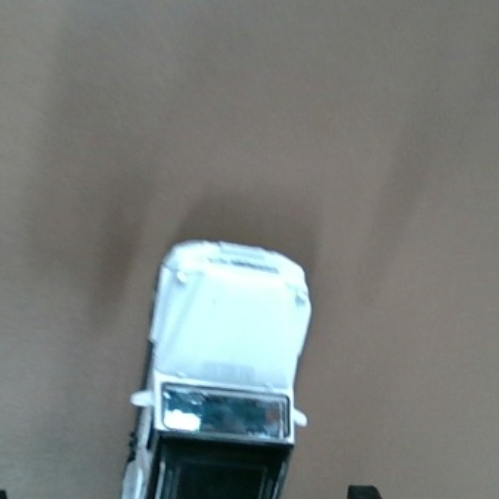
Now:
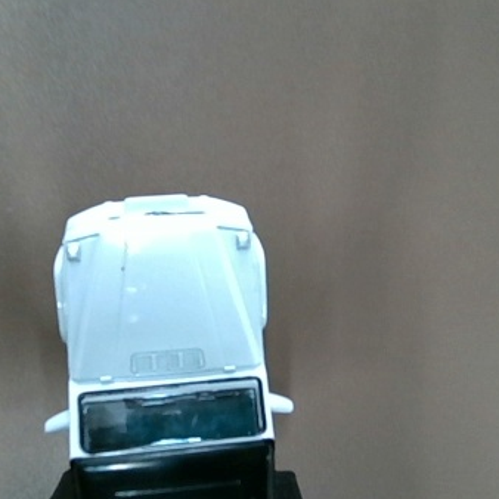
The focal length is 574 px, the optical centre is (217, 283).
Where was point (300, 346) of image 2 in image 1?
[332, 368]
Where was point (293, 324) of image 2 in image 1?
[333, 350]
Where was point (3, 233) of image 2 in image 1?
[149, 213]
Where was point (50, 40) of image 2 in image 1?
[240, 81]
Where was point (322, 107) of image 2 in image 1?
[417, 199]
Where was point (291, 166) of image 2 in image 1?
[378, 235]
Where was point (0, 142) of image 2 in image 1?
[173, 144]
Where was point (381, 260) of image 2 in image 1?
[414, 325]
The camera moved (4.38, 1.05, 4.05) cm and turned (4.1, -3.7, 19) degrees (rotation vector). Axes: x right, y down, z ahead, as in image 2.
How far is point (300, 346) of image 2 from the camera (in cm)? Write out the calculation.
Same point in image 1: (332, 368)
Lens distortion: small
Corrected for the turn = (332, 368) rotated by (-4.1, 3.7, -19) degrees = (401, 362)
Parallax in x = 401 - 300 = 101 px
Pixels from centre = 401 - 217 = 184 px
Depth = (focal length × move right - pixels from centre × move ahead) / parallax = (574 × 4.38 - 184 × 4.05) / 101 = (2514.12 - 745.2) / 101 = 1768.92 / 101 = 17.5 cm
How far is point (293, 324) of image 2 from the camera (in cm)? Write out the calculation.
Same point in image 1: (333, 350)
Lens distortion: small
Corrected for the turn = (333, 350) rotated by (-4.1, 3.7, -19) degrees = (396, 344)
Parallax in x = 396 - 293 = 103 px
Pixels from centre = 396 - 217 = 179 px
Depth = (focal length × move right - pixels from centre × move ahead) / parallax = (574 × 4.38 - 179 × 4.05) / 103 = (2514.12 - 724.95) / 103 = 1789.17 / 103 = 17.4 cm
